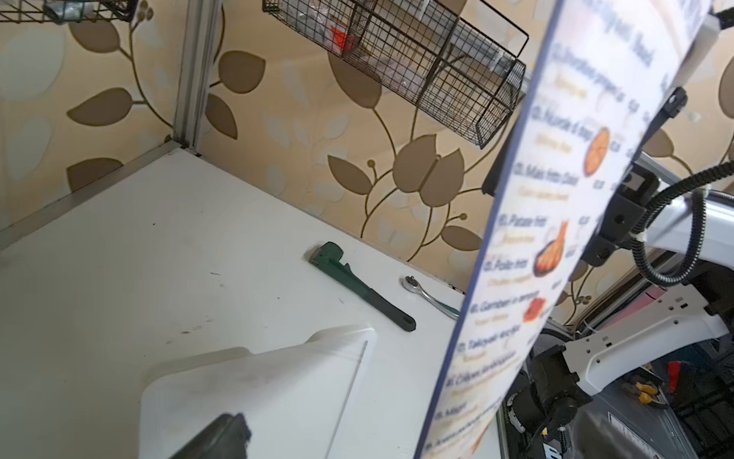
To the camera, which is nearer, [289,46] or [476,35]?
[476,35]

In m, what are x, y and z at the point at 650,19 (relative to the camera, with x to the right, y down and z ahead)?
(0.073, -0.050, 0.079)

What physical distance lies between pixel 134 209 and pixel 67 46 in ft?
0.67

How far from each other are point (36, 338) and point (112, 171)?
0.30 metres

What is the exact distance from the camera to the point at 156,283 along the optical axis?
490 millimetres

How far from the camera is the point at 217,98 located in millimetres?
724

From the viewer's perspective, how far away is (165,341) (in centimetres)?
44.1

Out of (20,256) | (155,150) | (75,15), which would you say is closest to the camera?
(75,15)

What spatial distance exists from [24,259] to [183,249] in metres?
0.16

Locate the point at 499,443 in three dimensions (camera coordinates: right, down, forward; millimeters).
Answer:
(216, 325, 515)

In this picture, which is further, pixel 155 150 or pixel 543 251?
pixel 155 150

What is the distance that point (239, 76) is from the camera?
0.69 meters

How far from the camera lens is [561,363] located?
1.653 ft

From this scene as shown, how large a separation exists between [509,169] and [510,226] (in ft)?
0.05

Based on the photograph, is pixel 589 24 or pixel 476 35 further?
pixel 476 35

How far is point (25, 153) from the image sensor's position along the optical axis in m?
0.46

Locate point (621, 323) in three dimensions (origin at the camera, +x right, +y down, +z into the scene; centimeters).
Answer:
(38.0, 13.1, 45.1)

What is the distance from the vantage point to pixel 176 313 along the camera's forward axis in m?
0.47

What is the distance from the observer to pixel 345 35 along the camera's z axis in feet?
1.61

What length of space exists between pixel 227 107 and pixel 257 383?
24.01 inches

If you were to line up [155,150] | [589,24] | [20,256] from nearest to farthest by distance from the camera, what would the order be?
[589,24]
[20,256]
[155,150]

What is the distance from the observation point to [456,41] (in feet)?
1.78
